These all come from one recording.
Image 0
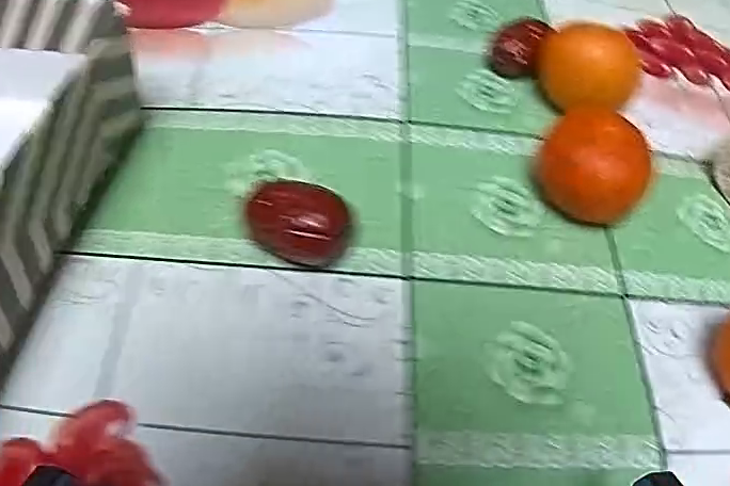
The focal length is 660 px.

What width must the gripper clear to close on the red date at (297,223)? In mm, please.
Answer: 28 millimeters.
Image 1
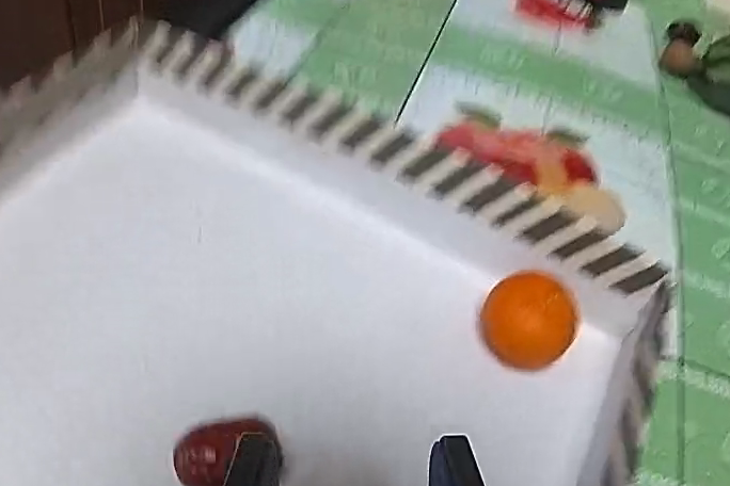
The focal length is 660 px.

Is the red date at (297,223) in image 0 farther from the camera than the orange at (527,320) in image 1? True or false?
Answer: False.
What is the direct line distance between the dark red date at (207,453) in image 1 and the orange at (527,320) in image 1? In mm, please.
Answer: 103 millimeters.
